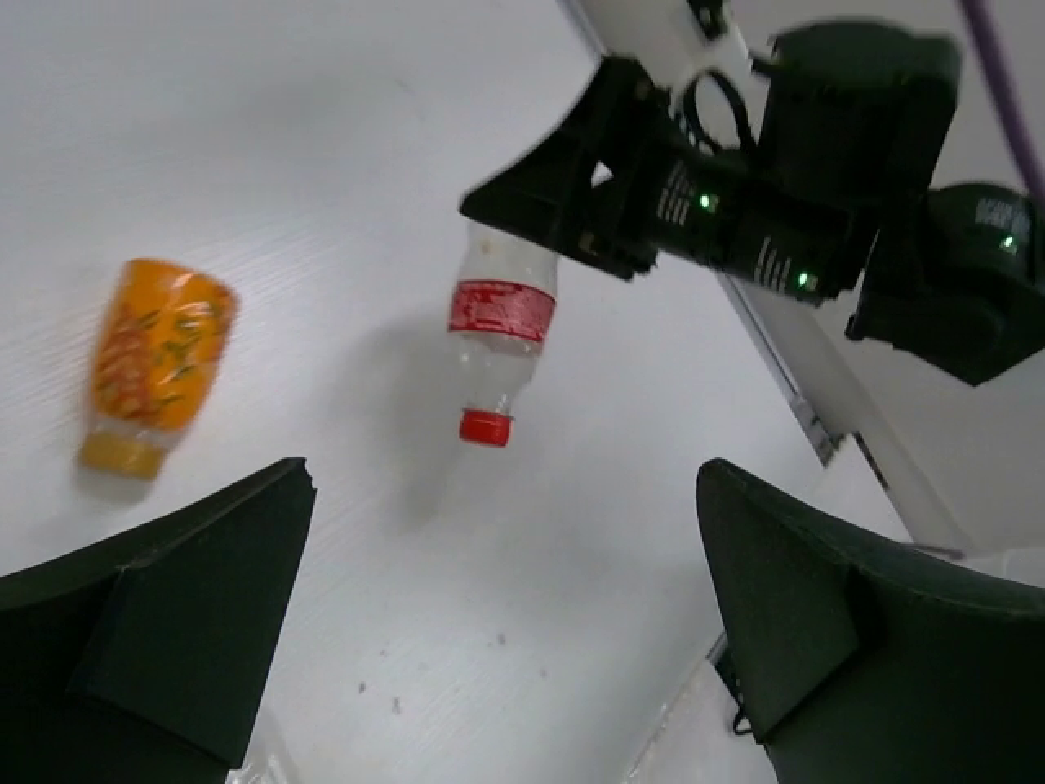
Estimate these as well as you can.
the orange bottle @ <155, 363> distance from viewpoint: 33.3cm.
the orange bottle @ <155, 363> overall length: 11.6cm.
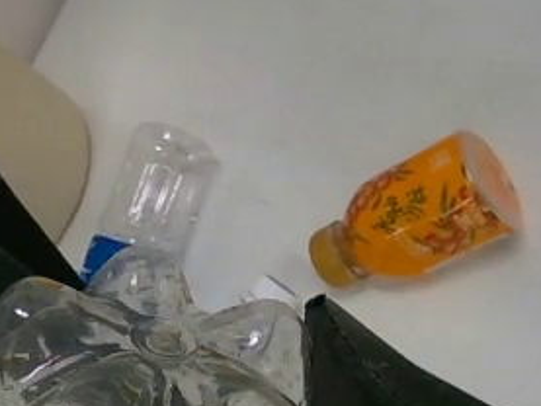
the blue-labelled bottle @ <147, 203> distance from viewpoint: 59.3cm.
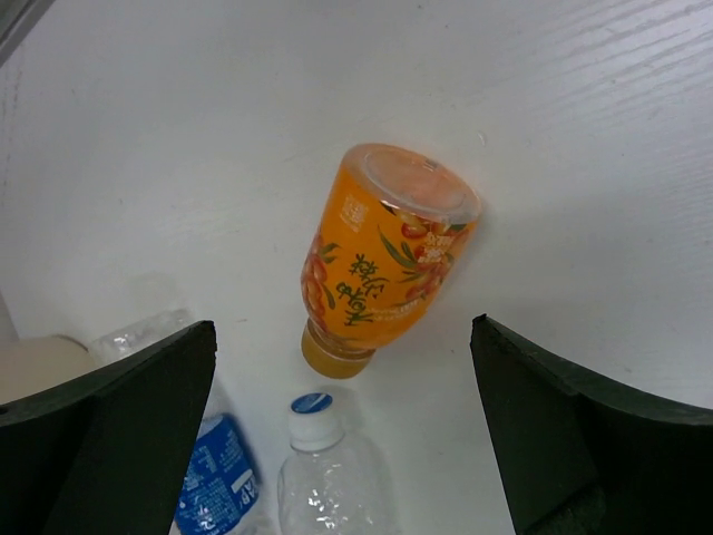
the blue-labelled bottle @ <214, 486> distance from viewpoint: 30.8cm.
